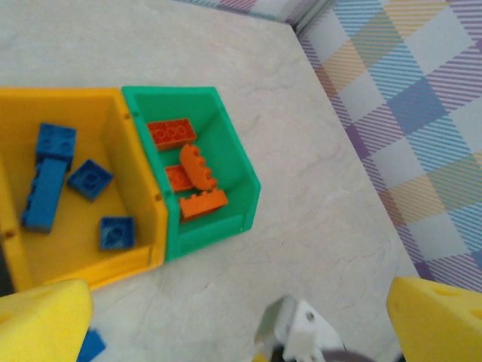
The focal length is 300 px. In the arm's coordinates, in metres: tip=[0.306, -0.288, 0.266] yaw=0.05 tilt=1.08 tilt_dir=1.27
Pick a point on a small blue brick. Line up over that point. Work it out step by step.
Small blue brick: at (91, 179)
Spot straight below the gripper: (96, 331)
Gap right in the picture ≈ -0.039 m
Gap up in the picture ≈ 0.140 m
Picture right, in the arm's axes = (cos(yaw), sin(yaw)) = (cos(0.05), sin(0.05)) = (0.999, 0.050)
Picture up, in the arm's axes = (-sin(yaw), cos(yaw)) = (-0.050, 0.999)
Move = gap right × picture right + gap up × picture up = -0.039 × (0.999, 0.050) + 0.140 × (-0.050, 0.999) = (-0.046, 0.138) m
Goal = tip + move = (0.306, -0.288) + (-0.046, 0.138) = (0.260, -0.150) m
Length of the move = √((-0.046)² + 0.138²) = 0.145 m
Already lined up (within 0.02 m)? 0.145 ≥ 0.02, so no
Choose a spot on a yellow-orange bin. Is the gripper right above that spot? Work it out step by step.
Yellow-orange bin: at (41, 259)
Spot straight below the gripper: (96, 331)
Gap right in the picture ≈ -0.061 m
Gap up in the picture ≈ 0.057 m
Picture right, in the arm's axes = (cos(yaw), sin(yaw)) = (cos(0.05), sin(0.05)) = (0.999, 0.050)
Picture up, in the arm's axes = (-sin(yaw), cos(yaw)) = (-0.050, 0.999)
Move = gap right × picture right + gap up × picture up = -0.061 × (0.999, 0.050) + 0.057 × (-0.050, 0.999) = (-0.064, 0.054) m
Goal = tip + move = (0.306, -0.288) + (-0.064, 0.054) = (0.242, -0.234) m
Length of the move = √((-0.064)² + 0.054²) = 0.084 m
Lined up (within 0.02 m)? 0.084 ≥ 0.02, so no
